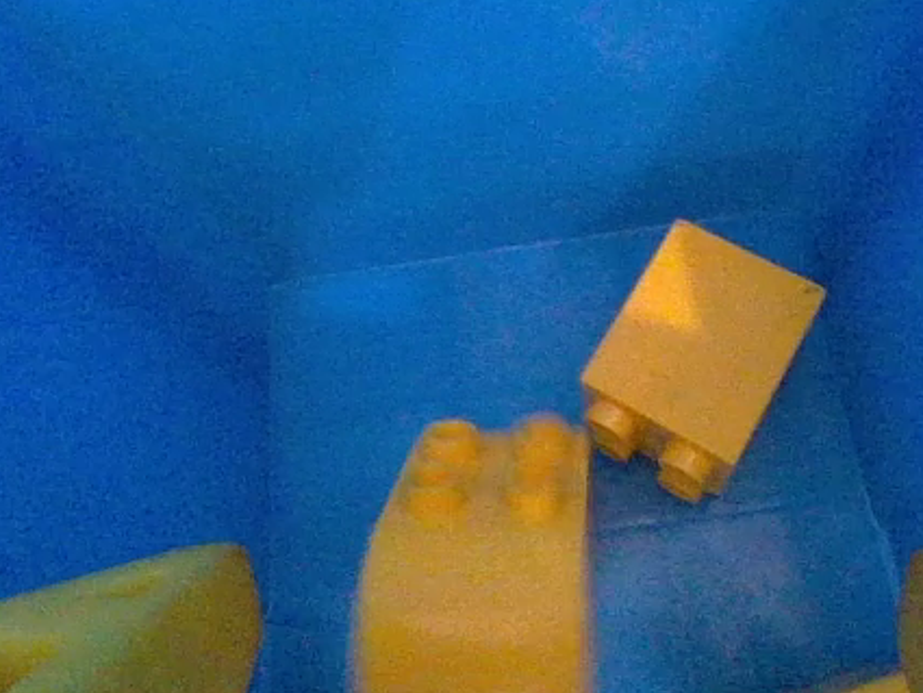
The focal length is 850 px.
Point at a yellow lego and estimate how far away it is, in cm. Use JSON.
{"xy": [689, 361], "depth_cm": 15.2}
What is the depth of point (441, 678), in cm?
11.3
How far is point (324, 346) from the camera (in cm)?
19.2
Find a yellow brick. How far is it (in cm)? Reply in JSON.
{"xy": [448, 654], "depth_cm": 11.3}
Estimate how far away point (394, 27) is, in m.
0.13
